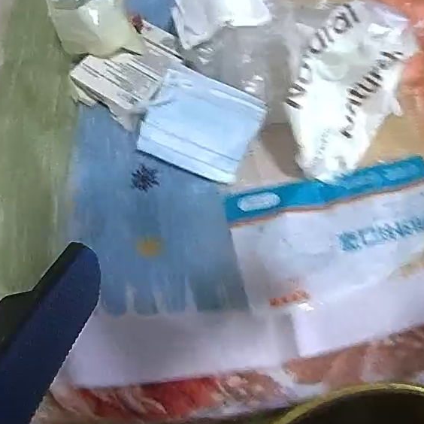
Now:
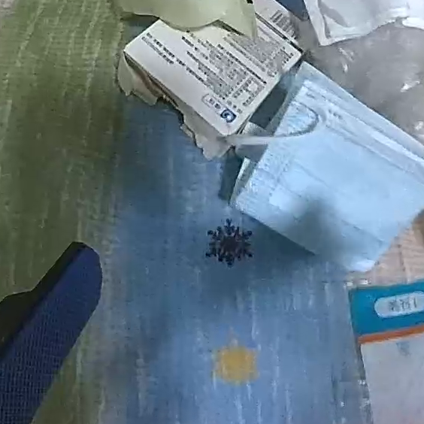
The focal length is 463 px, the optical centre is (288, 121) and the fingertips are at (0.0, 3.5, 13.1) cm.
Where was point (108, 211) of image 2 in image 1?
[69, 169]
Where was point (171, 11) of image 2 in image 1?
[94, 48]
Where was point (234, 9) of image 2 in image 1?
[131, 39]
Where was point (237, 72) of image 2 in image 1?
[139, 76]
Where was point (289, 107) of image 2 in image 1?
[162, 87]
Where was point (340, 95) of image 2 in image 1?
[191, 74]
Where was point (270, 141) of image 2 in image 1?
[149, 107]
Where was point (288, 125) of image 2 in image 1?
[161, 97]
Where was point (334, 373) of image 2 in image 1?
[214, 249]
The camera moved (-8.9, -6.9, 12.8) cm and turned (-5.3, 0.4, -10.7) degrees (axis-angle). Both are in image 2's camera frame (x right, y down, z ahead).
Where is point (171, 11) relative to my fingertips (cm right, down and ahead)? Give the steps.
Same point in image 1: (94, 48)
Lens distortion: too large to triangulate
Depth ≈ 21.8 cm
Right of the camera ≈ -5.7 cm
Down from the camera ≈ -5.4 cm
From the fingertips = (right, down, depth) − fingertips = (-5.7, -5.4, 21.8) − (0.0, 3.5, 13.1) = (-5.7, -8.9, 8.7) cm
Would closing now pinch that exact spot? no
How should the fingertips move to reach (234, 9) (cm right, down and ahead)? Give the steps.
Same point in image 1: (131, 39)
Lens distortion: too large to triangulate
Depth ≈ 23.1 cm
Right of the camera = (x − centre x) × depth / focal length = (234 − 288) × 23.1 / 463 = -2.7 cm
Down from the camera = (y − centre y) × depth / focal length = (9 − 121) × 23.1 / 463 = -5.6 cm
From the fingertips = (right, down, depth) − fingertips = (-2.7, -5.6, 23.1) − (0.0, 3.5, 13.1) = (-2.7, -9.1, 10.0) cm
Would closing now pinch that exact spot? no
